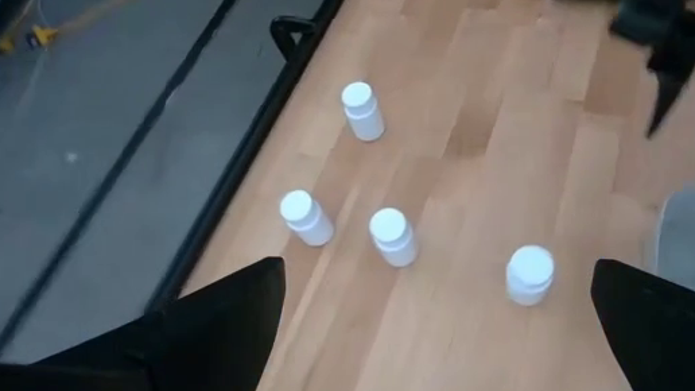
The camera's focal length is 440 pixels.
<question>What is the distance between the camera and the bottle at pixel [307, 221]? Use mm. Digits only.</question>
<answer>460</answer>
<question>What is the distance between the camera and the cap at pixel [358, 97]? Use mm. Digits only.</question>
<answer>508</answer>
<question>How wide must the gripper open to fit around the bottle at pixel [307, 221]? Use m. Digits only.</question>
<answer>0.038</answer>
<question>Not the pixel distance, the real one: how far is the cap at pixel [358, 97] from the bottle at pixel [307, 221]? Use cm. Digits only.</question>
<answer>15.8</answer>
